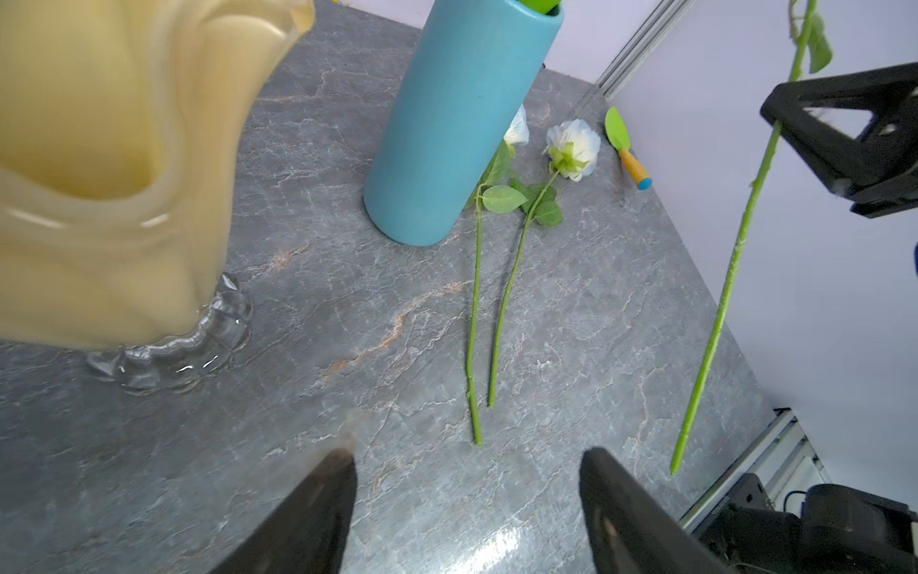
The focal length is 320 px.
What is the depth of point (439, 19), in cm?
19.5
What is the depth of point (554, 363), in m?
0.368
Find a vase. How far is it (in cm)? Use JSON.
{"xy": [486, 40], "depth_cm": 18.4}
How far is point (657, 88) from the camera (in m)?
0.670
